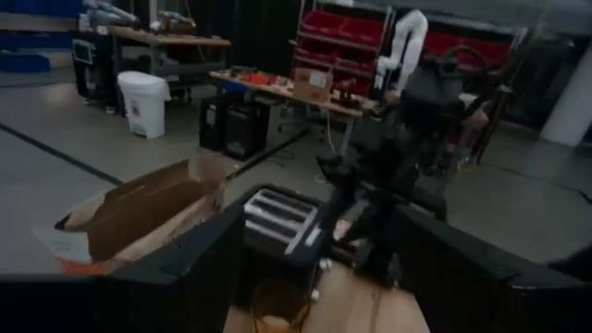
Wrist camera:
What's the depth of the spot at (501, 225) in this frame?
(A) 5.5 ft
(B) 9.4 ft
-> B
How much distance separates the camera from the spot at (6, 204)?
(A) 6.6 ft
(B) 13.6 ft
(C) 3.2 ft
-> A
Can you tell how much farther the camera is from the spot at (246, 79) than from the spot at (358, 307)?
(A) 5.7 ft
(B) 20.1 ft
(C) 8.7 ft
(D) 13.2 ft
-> C
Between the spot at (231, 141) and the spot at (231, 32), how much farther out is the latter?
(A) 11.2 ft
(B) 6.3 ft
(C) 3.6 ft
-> C
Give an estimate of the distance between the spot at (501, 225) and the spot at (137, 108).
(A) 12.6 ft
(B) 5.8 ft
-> A
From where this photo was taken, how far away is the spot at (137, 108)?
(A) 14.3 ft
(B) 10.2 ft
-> B
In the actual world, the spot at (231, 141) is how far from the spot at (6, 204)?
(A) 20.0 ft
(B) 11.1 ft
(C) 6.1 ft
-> C
